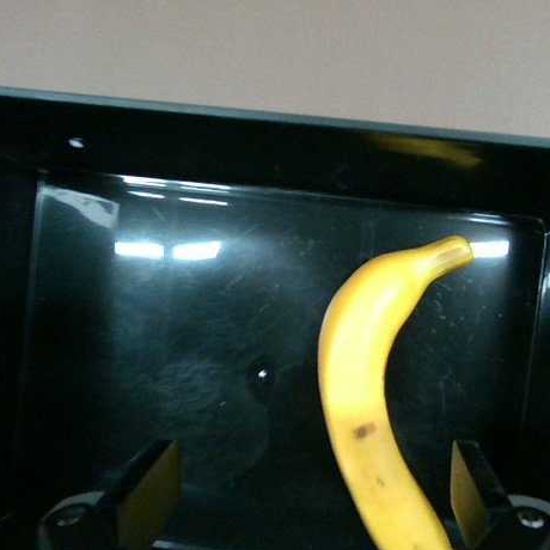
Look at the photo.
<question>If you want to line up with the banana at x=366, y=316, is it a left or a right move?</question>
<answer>right</answer>
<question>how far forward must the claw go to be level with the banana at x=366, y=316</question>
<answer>6.7cm</answer>
